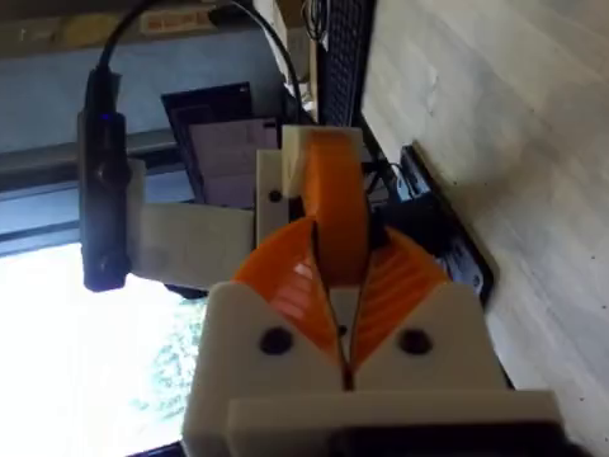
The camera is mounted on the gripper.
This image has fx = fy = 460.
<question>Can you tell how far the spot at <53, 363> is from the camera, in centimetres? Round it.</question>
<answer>331 centimetres</answer>
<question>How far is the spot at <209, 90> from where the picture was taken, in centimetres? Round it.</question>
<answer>222 centimetres</answer>
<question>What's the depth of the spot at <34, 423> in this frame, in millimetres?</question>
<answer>3094 millimetres</answer>
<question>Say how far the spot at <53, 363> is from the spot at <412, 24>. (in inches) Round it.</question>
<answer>140 inches</answer>
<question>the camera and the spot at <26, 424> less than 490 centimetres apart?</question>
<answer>yes</answer>
